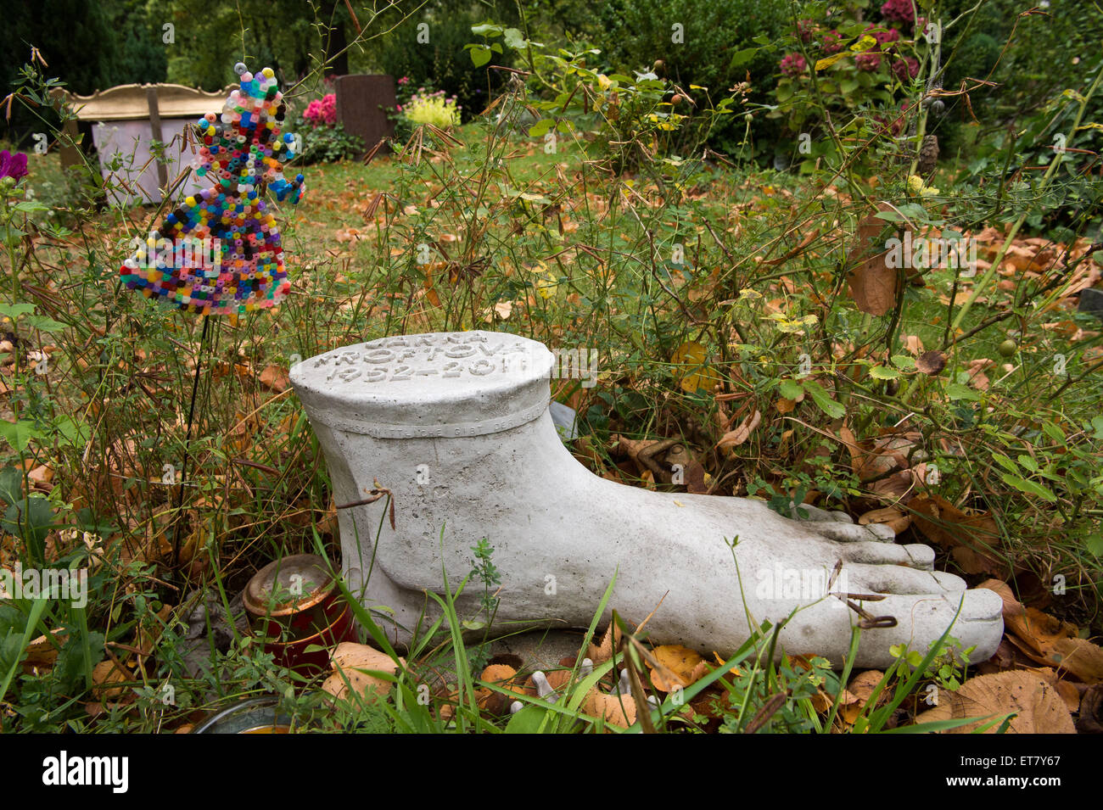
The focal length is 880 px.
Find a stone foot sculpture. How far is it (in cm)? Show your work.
Pixel: (584, 519)
Endpoints: (313, 426), (992, 651)
Span in the image = sqrt((992 - 313)**2 + (651 - 426)**2) = 715 px
Physical span ~ 47.2 cm
Depth = focal length * physical span / span in the image = 880 * 47.2 / 715 = 58.1 cm
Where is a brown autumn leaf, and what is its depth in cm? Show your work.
Pixel: (1002, 702)
Endpoints: (916, 717), (1066, 706)
Span in the image = sqrt((1066 - 916)**2 + (717 - 706)**2) = 150 px
Physical span ~ 9.3 cm
Depth = focal length * physical span / span in the image = 880 * 9.3 / 150 = 54.6 cm
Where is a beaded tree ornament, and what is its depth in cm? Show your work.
Pixel: (226, 212)
Endpoints: (193, 311), (272, 73)
Span in the image = sqrt((272 - 193)**2 + (311 - 73)**2) = 251 px
Physical span ~ 15.2 cm
Depth = focal length * physical span / span in the image = 880 * 15.2 / 251 = 53.3 cm
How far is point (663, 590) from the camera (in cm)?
58.9
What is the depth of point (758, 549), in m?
0.606
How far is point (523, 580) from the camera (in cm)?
58.2
